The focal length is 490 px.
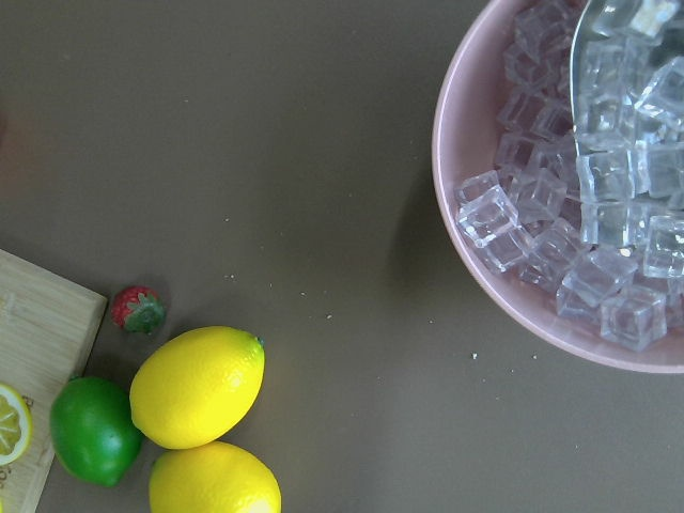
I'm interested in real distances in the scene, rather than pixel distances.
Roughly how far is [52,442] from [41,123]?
0.748 feet

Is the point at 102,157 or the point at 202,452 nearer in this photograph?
the point at 202,452

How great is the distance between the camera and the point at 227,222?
13.65 inches

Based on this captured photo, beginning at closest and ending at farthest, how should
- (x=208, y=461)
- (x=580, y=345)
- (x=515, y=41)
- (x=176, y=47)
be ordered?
(x=580, y=345) → (x=515, y=41) → (x=208, y=461) → (x=176, y=47)

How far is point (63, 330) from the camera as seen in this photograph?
1.157 ft

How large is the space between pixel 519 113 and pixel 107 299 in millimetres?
304

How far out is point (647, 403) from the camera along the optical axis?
30.8 centimetres

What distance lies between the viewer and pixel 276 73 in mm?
341

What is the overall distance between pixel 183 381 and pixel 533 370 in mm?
218

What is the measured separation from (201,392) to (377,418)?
11.8cm

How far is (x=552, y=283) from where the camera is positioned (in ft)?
0.88

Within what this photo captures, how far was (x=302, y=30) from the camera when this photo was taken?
0.34 m

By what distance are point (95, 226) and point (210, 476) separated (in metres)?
0.20

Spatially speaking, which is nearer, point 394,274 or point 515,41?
point 515,41

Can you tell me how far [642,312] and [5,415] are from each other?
411 millimetres

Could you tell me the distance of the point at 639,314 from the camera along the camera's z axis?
0.23 m

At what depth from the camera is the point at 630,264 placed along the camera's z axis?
232 millimetres

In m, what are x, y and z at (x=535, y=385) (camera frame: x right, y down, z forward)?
(0.124, 0.084, 0.318)

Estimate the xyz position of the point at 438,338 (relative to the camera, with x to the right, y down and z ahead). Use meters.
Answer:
(0.063, 0.055, 0.326)

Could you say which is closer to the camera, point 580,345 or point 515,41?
point 580,345

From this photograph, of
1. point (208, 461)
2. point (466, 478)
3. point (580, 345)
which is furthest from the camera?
point (466, 478)

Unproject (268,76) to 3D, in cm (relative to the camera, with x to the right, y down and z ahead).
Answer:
(-5.2, -12.3, 34.2)

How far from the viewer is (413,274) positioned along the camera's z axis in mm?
328
